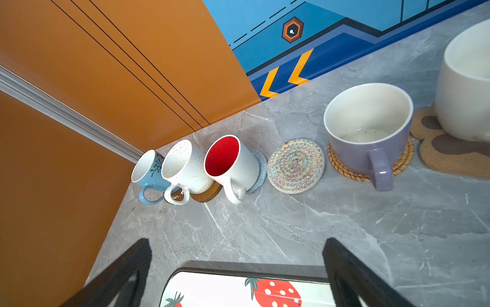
Q1. Where is the bare woven coaster @ (295, 166) left-right relative to the gripper fingers, and how far in cm?
A1. right: 10.7

Q2. How far does the TCP still need to travel forward to reach the level of the bare woven coaster @ (295, 166) in cm? Leave out the unit.
A2. 20.7

